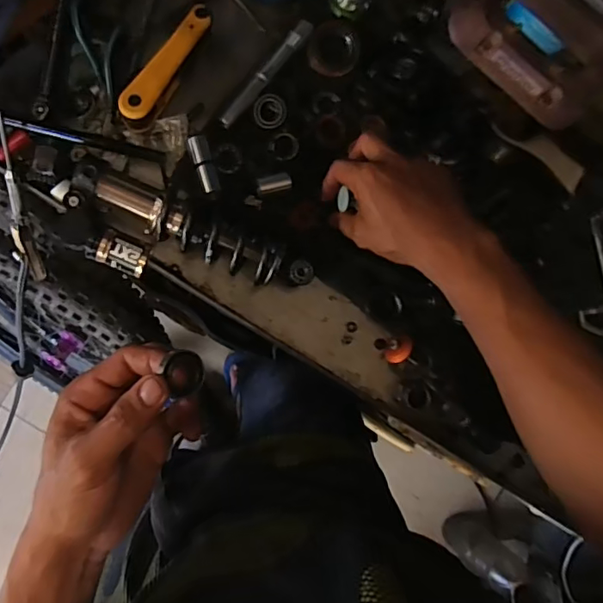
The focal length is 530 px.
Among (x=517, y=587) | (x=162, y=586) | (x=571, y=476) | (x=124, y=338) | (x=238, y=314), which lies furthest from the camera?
(x=517, y=587)

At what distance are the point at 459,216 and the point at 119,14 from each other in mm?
370

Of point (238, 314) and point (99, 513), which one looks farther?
point (238, 314)

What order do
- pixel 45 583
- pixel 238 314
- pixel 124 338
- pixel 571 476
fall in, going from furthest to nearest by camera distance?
pixel 124 338, pixel 238 314, pixel 571 476, pixel 45 583

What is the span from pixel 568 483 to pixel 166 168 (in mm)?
418

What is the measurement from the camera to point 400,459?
138.9cm

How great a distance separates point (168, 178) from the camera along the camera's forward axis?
0.504 m

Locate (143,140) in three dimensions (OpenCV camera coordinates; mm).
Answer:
(-155, -156, 493)

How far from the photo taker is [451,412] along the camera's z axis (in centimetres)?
54.1

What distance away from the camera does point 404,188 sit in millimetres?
436

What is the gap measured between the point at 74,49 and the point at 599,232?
544 millimetres

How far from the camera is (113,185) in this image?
0.444m

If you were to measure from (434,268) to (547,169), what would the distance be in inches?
7.55

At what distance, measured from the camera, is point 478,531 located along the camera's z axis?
4.574 ft

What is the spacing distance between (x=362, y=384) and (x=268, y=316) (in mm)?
111

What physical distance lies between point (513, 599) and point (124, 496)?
3.385 feet

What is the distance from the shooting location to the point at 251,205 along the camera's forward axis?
51.8 centimetres

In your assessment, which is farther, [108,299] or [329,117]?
[108,299]

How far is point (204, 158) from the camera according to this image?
0.493 m

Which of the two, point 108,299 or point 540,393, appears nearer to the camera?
point 540,393

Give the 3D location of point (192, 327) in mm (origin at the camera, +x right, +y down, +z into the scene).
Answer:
(-176, 39, 813)

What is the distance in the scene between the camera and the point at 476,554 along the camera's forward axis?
1.261m

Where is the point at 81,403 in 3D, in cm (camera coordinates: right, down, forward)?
(-13.6, 6.2, 31.0)
